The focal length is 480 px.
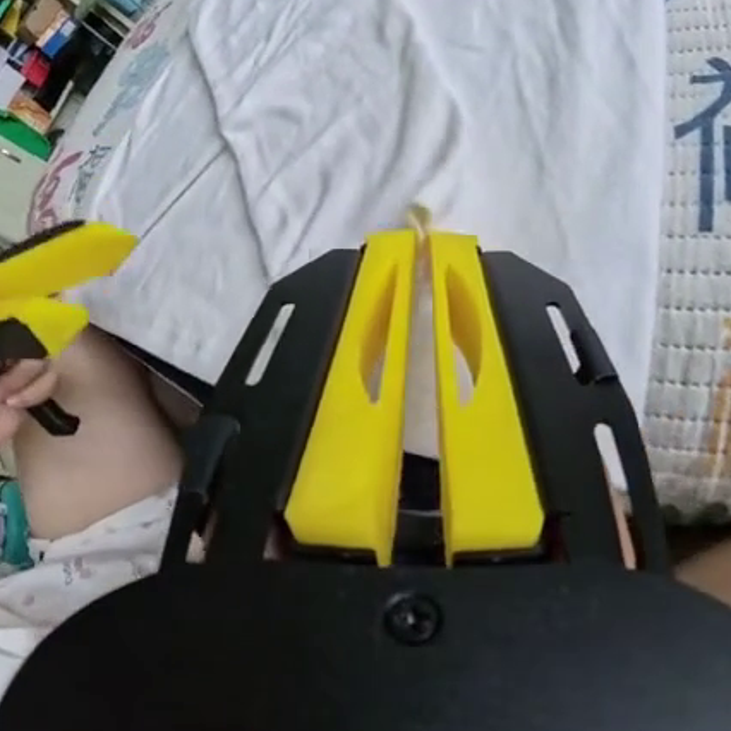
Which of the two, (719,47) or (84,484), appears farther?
(84,484)

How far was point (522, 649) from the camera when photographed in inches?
1.93

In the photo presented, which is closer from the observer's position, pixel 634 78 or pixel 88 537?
pixel 634 78

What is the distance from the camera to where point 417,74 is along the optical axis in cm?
28.1

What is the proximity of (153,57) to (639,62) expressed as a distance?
879mm

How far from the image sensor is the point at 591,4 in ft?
0.722

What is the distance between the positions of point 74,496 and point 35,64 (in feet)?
10.841

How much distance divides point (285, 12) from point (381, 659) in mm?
549

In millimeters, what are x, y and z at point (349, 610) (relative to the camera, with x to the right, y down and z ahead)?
(-2, 29, 54)

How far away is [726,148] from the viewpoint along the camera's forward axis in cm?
19.2

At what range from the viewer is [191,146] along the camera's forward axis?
0.455 metres

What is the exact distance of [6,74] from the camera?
7.452 ft

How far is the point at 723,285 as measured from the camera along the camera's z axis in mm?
192

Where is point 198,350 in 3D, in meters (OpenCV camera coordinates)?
(-0.128, -0.008, 0.364)

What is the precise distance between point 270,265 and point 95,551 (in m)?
0.443

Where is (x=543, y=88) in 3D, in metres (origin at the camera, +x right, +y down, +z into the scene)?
(0.101, -0.155, 0.232)

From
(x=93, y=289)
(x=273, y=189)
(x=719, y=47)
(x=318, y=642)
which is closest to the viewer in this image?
(x=318, y=642)

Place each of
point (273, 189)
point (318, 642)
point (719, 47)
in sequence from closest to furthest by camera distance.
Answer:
point (318, 642) → point (719, 47) → point (273, 189)

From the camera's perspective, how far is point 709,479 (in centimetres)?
20.9

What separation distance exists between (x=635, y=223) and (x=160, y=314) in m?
0.375

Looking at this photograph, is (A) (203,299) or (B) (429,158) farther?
(A) (203,299)

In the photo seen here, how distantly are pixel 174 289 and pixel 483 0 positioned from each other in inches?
13.42

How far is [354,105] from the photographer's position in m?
0.310
